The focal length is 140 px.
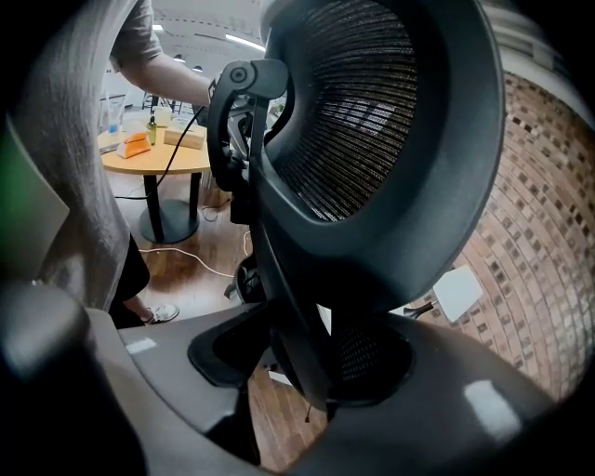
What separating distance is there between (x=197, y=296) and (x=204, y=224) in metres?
0.67

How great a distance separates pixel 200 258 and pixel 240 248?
1.166 feet

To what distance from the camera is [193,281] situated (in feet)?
2.69

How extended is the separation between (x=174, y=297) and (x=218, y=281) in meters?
0.33

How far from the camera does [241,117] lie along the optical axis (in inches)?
9.69

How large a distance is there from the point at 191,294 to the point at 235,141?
0.96 meters

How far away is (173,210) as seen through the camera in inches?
41.07

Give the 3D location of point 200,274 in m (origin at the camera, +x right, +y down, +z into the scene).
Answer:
(-0.714, 0.283, 0.872)

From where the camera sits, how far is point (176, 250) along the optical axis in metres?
0.87

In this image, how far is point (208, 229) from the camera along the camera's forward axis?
45.61 inches

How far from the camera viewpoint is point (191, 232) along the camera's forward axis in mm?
1028

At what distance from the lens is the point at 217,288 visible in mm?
881

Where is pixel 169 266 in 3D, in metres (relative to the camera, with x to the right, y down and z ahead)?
(-0.920, 0.219, 0.775)

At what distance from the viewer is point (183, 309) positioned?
2.207 ft

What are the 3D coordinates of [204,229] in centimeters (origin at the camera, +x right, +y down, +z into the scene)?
(-85.8, -5.9, 113.8)

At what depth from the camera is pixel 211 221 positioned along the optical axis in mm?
1229
